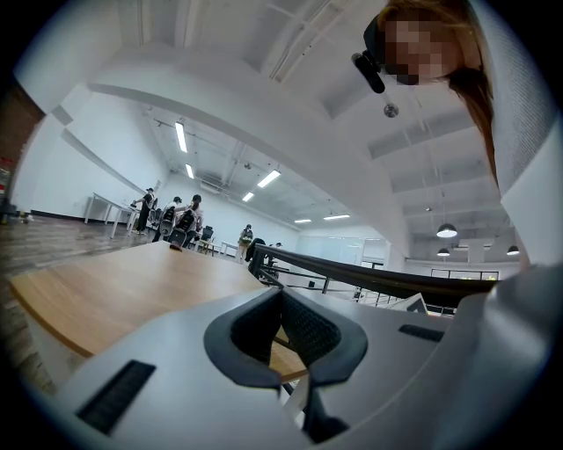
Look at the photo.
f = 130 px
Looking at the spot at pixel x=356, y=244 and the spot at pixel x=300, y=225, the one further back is the spot at pixel x=300, y=225.
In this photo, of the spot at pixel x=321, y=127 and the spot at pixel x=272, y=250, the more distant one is the spot at pixel x=321, y=127.
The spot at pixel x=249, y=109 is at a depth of one hundred forty-two centimetres.
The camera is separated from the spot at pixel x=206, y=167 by five hundred eight centimetres.
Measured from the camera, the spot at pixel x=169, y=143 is three hundred fifty-one centimetres away.
